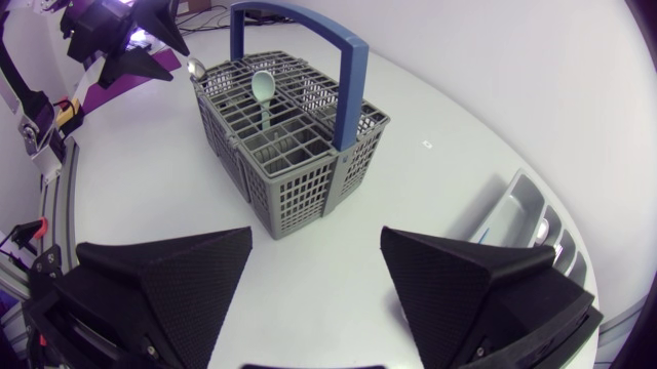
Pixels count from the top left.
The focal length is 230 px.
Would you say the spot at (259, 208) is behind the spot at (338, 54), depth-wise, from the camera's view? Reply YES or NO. NO
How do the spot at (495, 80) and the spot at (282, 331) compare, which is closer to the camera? spot at (282, 331)
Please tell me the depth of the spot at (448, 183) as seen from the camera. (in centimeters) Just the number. 34.6
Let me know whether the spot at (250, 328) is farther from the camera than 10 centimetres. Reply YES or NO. YES
